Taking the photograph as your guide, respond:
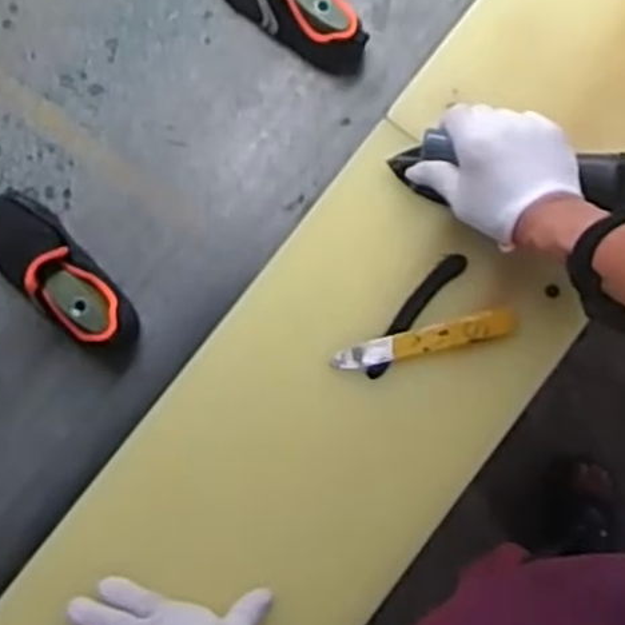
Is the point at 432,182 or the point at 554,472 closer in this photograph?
the point at 432,182

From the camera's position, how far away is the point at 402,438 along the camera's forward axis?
80.8cm

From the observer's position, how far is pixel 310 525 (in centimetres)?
81.1

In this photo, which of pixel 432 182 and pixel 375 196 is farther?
pixel 375 196

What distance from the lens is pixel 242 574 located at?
32.08 inches

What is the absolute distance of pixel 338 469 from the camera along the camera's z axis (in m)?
0.811

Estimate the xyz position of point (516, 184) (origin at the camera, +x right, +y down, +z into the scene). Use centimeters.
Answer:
(15.7, -9.9, 68.2)

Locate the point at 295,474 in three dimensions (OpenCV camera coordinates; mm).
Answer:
(-14, 145, 815)

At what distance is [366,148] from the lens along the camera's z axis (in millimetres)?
820

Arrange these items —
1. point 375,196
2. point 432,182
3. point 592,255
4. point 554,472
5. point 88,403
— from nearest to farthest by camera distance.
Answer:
point 592,255 → point 432,182 → point 375,196 → point 88,403 → point 554,472

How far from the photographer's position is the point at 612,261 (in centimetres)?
58.4

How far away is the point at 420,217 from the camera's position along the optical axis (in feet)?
2.688

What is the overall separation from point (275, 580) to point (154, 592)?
0.342 ft

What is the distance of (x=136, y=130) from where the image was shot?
2.982 feet

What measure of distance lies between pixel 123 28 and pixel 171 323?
30.3 cm

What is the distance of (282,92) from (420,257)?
23.2 cm

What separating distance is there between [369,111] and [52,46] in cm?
32.6

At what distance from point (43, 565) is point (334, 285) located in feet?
1.169

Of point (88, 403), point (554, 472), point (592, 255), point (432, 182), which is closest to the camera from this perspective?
point (592, 255)

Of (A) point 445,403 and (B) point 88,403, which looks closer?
(A) point 445,403

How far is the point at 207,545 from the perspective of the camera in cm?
82.3

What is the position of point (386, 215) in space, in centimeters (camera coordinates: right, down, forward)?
(6.8, -8.8, 81.5)

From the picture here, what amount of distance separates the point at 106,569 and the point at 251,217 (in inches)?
13.81
